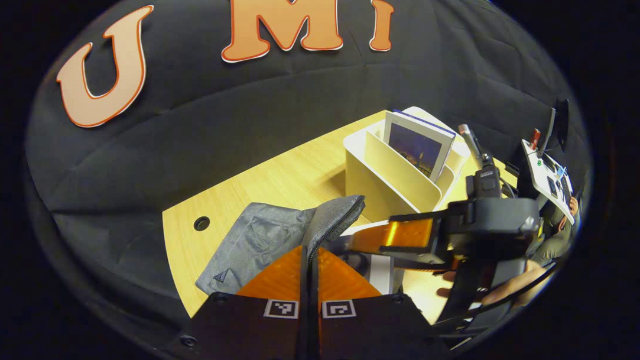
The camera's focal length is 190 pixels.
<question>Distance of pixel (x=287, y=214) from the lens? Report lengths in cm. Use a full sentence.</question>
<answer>The distance between the lens and pixel (x=287, y=214) is 43.7 cm.</answer>
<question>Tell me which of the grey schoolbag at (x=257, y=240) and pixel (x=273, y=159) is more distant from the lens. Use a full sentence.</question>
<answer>Between the grey schoolbag at (x=257, y=240) and pixel (x=273, y=159), the one lying at greater depth is pixel (x=273, y=159).</answer>
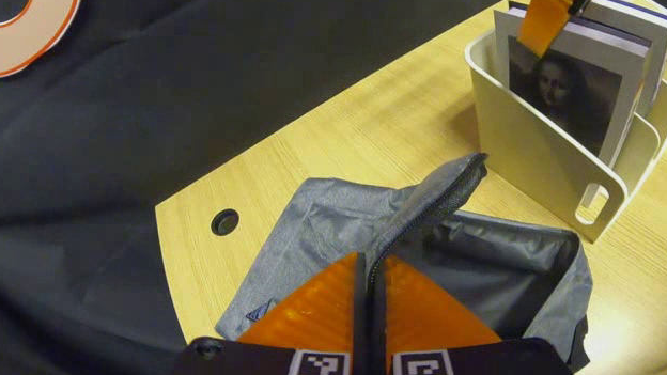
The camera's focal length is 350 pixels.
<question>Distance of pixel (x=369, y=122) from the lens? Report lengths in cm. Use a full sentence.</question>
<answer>The distance between the lens and pixel (x=369, y=122) is 58.1 cm.</answer>
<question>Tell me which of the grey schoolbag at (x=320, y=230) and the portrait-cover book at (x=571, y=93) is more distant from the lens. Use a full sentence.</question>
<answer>Between the grey schoolbag at (x=320, y=230) and the portrait-cover book at (x=571, y=93), the one lying at greater depth is the grey schoolbag.</answer>
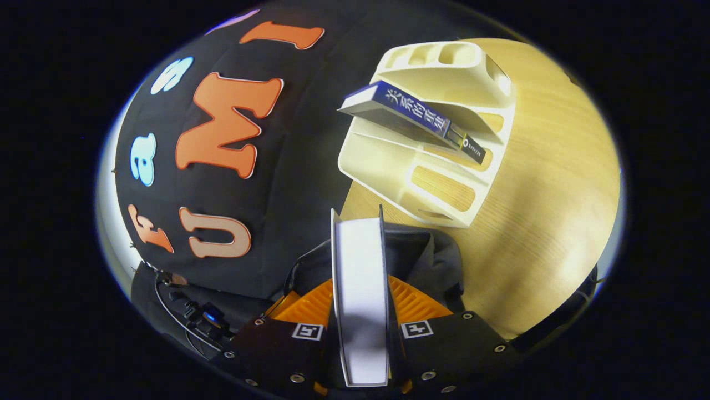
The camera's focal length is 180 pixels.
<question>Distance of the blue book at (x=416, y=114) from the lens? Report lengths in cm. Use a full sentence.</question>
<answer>The distance between the lens and the blue book at (x=416, y=114) is 18.5 cm.</answer>
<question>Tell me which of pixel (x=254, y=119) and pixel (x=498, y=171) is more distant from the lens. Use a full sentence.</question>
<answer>Between pixel (x=254, y=119) and pixel (x=498, y=171), the one lying at greater depth is pixel (x=254, y=119).</answer>
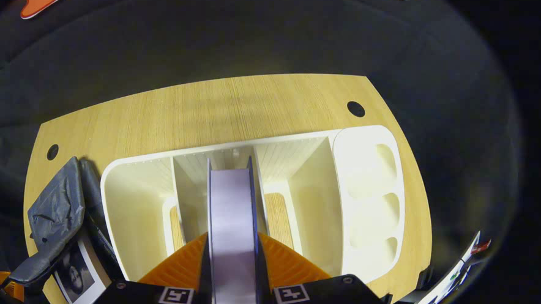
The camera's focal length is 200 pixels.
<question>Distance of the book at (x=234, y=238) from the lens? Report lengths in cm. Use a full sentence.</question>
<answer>The distance between the lens and the book at (x=234, y=238) is 12.1 cm.</answer>
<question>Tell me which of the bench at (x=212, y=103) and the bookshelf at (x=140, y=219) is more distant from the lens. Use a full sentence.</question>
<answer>Between the bench at (x=212, y=103) and the bookshelf at (x=140, y=219), the one lying at greater depth is the bench.</answer>
